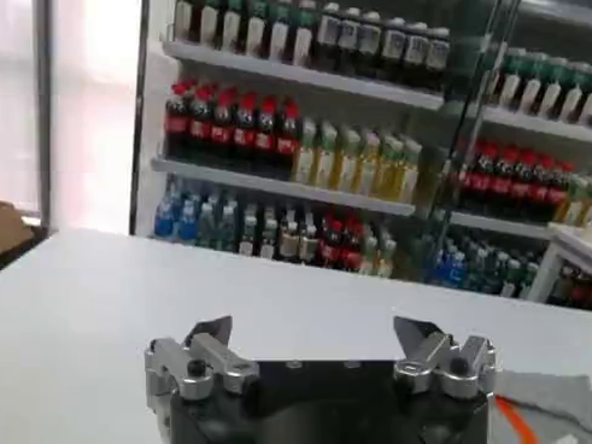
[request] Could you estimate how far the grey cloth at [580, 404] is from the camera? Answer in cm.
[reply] 40.3
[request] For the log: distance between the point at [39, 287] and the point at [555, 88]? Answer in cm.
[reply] 152.3
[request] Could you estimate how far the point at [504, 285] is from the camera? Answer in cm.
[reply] 148.1
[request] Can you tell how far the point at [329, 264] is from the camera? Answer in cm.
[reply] 142.4
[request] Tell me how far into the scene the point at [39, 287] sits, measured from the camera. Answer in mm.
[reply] 426
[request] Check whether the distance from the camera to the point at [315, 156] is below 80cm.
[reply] No
